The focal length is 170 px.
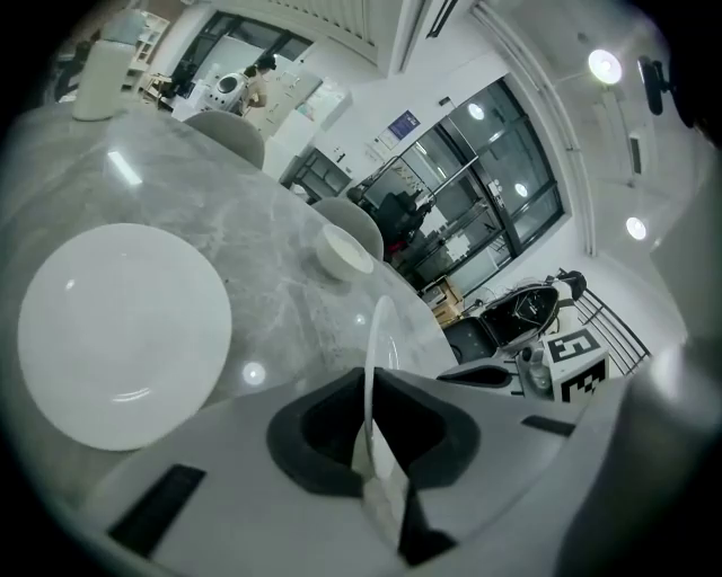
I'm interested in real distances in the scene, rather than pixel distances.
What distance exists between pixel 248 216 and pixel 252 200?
0.178 feet

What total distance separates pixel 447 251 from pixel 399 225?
5.456 ft

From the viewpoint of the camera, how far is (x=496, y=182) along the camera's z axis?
2.58m

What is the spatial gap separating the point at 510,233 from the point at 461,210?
1408mm

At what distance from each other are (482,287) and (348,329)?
14.680 feet

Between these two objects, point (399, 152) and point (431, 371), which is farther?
point (399, 152)

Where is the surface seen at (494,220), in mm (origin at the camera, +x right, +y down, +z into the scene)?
(2767, -1402, 2986)

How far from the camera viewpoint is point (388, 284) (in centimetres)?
43.2

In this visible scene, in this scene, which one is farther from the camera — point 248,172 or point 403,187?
point 403,187

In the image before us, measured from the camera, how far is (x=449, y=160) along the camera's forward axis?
8.066 ft

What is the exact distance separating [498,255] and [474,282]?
0.88m

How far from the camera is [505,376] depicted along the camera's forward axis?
0.527 ft

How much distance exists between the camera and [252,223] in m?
0.20

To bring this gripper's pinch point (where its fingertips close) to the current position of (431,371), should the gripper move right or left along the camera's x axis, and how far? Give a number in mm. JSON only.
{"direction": "right", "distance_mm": 125}

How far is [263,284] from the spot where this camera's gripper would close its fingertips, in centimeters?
13.4

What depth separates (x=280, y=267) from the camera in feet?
0.63

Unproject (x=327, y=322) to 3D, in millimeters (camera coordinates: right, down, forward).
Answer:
(-44, 44, 195)

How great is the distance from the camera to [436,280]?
11.821 ft

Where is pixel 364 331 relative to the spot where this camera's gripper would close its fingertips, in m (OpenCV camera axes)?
(-0.008, 0.013, 0.127)

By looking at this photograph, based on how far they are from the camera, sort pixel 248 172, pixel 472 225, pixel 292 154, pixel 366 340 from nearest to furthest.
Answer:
pixel 366 340
pixel 248 172
pixel 292 154
pixel 472 225

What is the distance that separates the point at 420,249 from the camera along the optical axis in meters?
3.40

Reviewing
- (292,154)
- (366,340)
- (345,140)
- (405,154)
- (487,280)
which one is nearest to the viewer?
(366,340)

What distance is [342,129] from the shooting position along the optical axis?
2043 mm

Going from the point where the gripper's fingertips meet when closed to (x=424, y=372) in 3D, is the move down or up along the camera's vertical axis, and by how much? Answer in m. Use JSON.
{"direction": "down", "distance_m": 0.108}

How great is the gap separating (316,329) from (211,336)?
0.10 metres

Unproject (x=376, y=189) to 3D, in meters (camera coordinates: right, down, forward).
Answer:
(0.186, -1.620, 2.640)

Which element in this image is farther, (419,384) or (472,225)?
(472,225)
